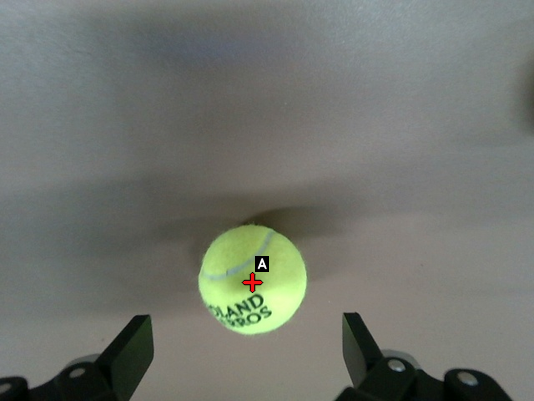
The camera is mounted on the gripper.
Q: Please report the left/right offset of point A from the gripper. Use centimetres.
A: 0.2 centimeters right
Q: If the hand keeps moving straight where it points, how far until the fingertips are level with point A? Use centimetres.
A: about 1.8 centimeters
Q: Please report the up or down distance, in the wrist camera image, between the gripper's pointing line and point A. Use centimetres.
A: 1.3 centimeters up
